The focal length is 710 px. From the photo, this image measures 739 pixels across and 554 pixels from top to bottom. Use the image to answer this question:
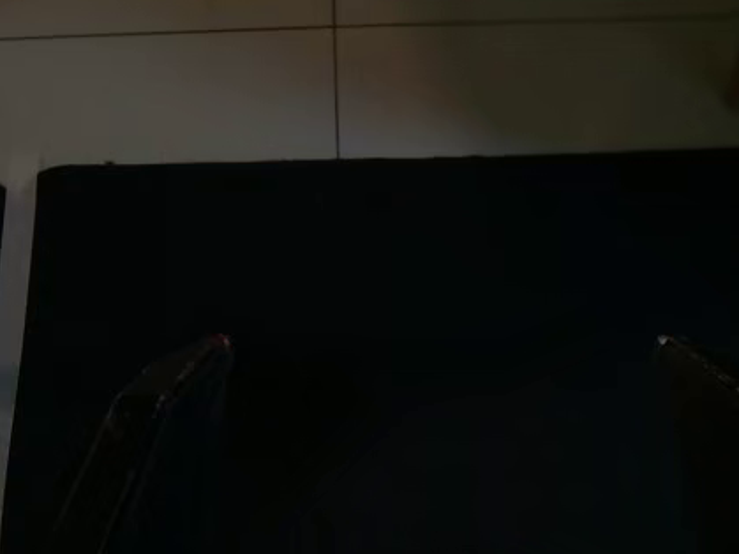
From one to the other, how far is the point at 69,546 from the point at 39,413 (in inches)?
25.47

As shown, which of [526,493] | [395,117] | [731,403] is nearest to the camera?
[731,403]

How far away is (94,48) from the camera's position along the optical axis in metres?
0.79

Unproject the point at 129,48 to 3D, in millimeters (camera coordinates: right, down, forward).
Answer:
(-263, -251, 783)

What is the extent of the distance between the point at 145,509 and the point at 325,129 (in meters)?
0.70

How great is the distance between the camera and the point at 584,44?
0.80 meters

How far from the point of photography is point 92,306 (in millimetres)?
675

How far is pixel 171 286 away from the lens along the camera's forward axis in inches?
26.76

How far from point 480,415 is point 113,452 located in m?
0.58

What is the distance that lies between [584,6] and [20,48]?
2.094 feet

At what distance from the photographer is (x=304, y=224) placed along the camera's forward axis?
0.70 meters

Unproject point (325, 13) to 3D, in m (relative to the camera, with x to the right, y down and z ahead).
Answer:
(-0.049, -0.297, 0.797)

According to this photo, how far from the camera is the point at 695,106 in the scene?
767mm

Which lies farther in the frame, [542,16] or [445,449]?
[542,16]

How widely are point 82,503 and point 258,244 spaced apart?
0.63 m

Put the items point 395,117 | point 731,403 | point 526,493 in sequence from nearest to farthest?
point 731,403, point 526,493, point 395,117

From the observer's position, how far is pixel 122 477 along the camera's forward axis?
75 millimetres

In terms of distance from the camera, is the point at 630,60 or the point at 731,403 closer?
the point at 731,403

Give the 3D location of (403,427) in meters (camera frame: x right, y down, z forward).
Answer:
(0.030, 0.135, 0.634)

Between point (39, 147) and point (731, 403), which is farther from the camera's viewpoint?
point (39, 147)

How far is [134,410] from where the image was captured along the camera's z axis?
8.3cm

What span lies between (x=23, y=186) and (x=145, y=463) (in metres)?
0.73

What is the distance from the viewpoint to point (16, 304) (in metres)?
0.68
